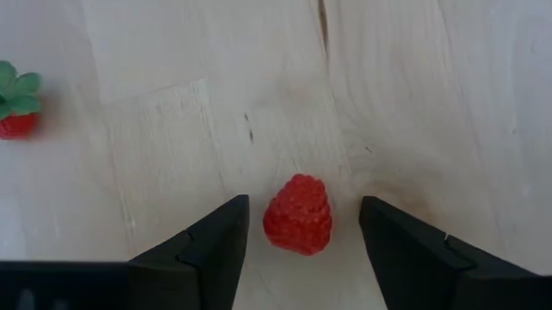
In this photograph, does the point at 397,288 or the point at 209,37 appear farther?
the point at 209,37

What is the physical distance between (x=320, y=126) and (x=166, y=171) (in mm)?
61

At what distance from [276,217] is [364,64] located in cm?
6.2

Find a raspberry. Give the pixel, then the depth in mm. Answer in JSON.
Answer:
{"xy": [299, 215], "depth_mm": 93}

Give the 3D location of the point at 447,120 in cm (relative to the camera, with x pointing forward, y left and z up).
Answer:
(10.2, -6.0, 1.2)

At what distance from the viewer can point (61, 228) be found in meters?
0.116

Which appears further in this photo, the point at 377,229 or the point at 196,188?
the point at 196,188

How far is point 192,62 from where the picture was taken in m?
0.113

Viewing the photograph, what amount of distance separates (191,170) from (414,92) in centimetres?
8.6

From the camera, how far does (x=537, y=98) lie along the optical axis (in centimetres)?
9.9

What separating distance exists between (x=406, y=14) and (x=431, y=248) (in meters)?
0.082

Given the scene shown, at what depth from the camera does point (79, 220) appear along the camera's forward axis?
0.380 feet

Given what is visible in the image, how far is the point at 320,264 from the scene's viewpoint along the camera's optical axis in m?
0.105

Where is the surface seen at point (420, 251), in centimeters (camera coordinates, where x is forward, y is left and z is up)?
(6.9, -3.4, -2.3)

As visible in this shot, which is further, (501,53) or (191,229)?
(501,53)

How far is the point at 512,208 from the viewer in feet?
0.323

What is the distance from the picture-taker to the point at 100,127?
116 mm

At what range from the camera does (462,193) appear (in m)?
0.100
